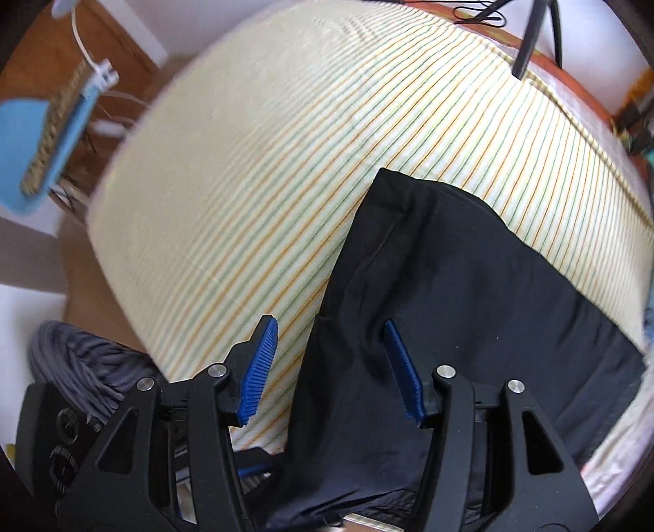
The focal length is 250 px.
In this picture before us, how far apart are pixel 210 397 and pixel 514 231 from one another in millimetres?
192

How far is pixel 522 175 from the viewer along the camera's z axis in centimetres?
13.7

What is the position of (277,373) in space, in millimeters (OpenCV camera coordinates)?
(-32, 73, 151)

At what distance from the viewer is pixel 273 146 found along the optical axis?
16.9 cm

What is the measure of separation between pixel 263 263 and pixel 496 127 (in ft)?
0.696

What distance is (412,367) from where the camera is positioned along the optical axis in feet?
0.252

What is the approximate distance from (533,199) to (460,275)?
0.091 m

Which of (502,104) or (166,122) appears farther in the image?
(166,122)

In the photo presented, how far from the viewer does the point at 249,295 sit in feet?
0.510

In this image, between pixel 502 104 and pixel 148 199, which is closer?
pixel 502 104

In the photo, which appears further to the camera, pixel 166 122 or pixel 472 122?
pixel 166 122

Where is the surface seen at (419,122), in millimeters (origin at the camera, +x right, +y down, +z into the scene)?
(70, -105, 155)

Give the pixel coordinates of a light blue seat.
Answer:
[28,143]

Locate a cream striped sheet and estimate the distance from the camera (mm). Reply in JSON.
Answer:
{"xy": [286, 143], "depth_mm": 168}

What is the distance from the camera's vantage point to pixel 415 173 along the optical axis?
150 mm

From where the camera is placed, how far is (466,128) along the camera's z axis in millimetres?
149

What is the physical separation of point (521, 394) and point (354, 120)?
0.189m

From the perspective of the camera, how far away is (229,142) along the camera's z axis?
6.98 inches

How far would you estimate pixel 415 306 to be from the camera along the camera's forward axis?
0.142m
